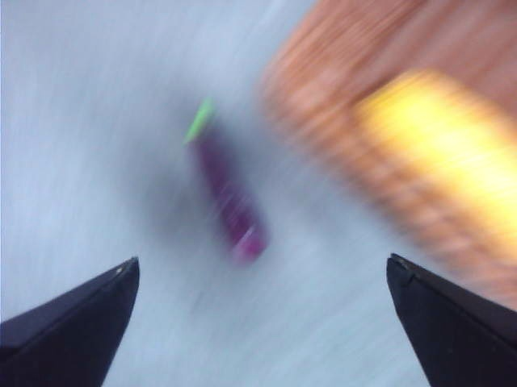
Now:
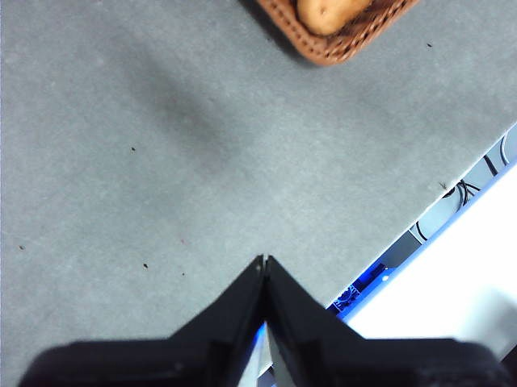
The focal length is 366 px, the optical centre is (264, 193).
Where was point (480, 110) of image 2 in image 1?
out of view
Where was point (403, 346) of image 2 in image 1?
on the gripper
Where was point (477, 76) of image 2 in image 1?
out of view
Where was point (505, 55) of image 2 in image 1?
out of view
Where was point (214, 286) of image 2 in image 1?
out of view
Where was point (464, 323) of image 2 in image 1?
out of view
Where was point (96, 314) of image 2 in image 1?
out of view
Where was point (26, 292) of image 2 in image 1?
out of view
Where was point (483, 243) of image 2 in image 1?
out of view
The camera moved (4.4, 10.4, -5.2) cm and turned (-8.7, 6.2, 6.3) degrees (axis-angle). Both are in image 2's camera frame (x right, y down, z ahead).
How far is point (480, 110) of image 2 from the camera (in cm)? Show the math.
Match in image 1: out of view, so can't triangulate
Estimated depth ~ 40.3 cm
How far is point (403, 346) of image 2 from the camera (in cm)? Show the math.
Match in image 1: it moves with the camera, so can't triangulate
Estimated depth ~ 5.6 cm
